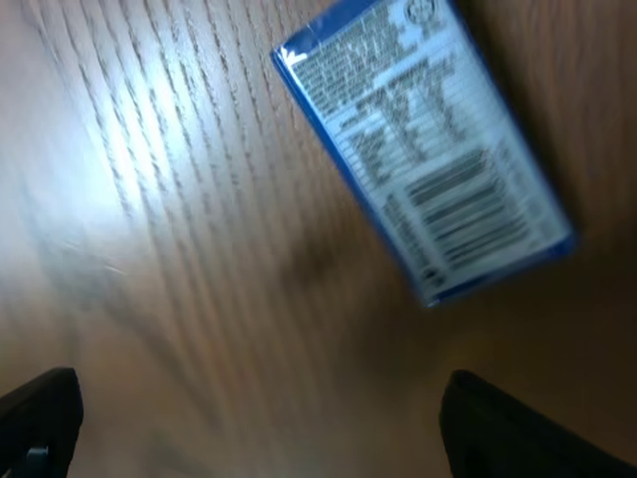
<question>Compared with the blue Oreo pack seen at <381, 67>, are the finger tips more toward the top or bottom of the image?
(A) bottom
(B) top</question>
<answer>(A)</answer>
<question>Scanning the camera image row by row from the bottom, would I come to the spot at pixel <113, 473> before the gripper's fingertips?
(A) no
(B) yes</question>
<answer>(B)</answer>
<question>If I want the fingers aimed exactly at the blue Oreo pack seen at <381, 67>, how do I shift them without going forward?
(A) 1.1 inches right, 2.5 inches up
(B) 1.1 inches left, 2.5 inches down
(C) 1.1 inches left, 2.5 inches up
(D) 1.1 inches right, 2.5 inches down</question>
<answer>(A)</answer>
